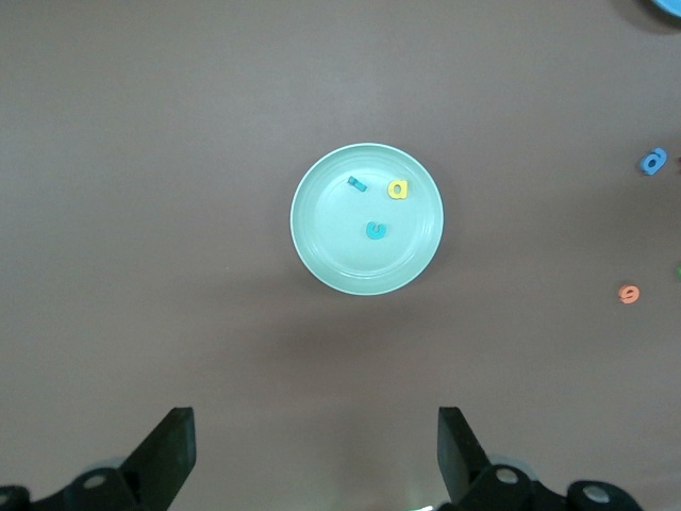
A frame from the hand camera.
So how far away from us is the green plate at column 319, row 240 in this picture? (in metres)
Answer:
0.551 metres
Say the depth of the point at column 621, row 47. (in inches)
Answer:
20.6 inches
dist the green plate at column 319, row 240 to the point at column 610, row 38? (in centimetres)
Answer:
45.1 centimetres
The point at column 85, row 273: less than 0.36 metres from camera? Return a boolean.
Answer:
false
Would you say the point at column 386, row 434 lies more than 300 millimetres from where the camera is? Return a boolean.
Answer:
true
